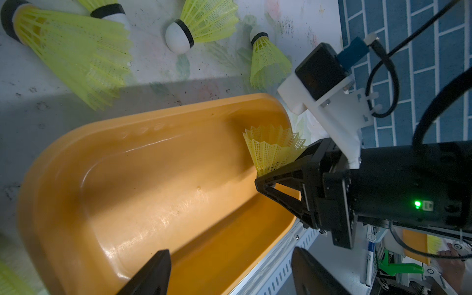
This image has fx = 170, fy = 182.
Prompt: If the bracketed shuttlecock at [276, 146] were removed, would the number of items to the left of the gripper, from the camera's view, go down?
Response: no

Prompt: If the photo were rotated 360 degrees, which side would the orange storage box at [141, 184] end up on, left or right?
Response: left

Prompt: Which edge of the image, left or right, is the gripper closer to than the bracketed shuttlecock at [276, 146] is?
Response: left

